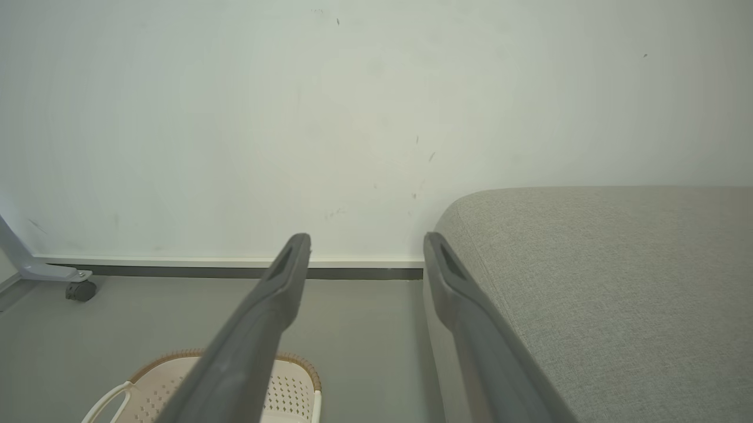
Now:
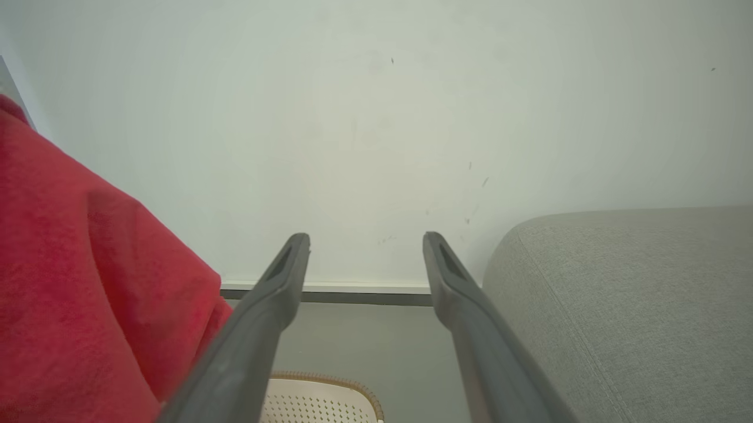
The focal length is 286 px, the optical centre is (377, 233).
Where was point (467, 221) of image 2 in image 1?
[413, 195]
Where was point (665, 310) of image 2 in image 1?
[579, 278]
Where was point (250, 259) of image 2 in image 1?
[185, 233]
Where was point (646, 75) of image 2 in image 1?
[585, 56]
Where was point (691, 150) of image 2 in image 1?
[620, 133]
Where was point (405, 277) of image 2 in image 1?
[352, 251]
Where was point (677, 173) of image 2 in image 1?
[606, 154]
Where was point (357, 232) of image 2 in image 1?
[302, 205]
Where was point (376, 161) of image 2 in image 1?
[321, 129]
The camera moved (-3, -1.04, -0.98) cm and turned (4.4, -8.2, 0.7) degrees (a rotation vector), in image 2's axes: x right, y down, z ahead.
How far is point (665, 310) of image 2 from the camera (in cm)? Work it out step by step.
Match in image 1: (579, 278)
Lens distortion: too large to triangulate
Estimated depth: about 25.4 cm
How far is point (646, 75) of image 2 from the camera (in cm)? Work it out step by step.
Match in image 1: (585, 56)
Lens distortion: too large to triangulate
Estimated depth: about 45.0 cm
